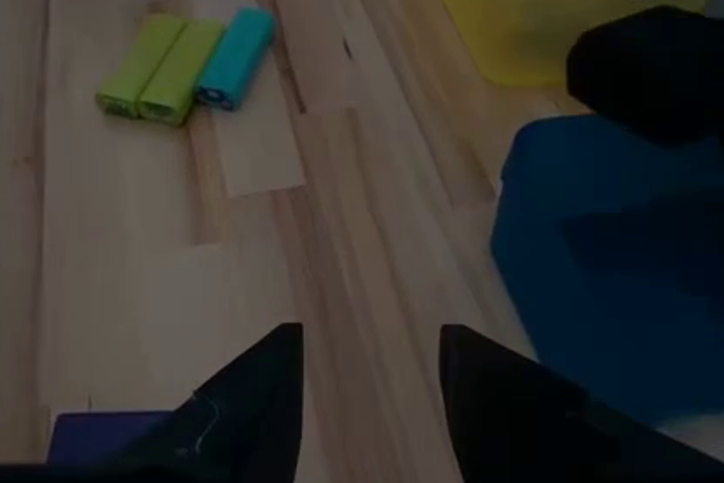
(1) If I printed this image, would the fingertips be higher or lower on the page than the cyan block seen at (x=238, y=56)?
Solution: Lower.
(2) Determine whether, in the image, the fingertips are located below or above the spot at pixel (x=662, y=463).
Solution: Above.
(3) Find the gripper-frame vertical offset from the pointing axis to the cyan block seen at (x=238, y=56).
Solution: Up: 4.5 cm.
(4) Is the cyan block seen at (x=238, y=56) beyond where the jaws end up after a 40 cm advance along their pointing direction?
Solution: No.
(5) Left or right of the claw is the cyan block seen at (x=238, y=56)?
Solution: Left.
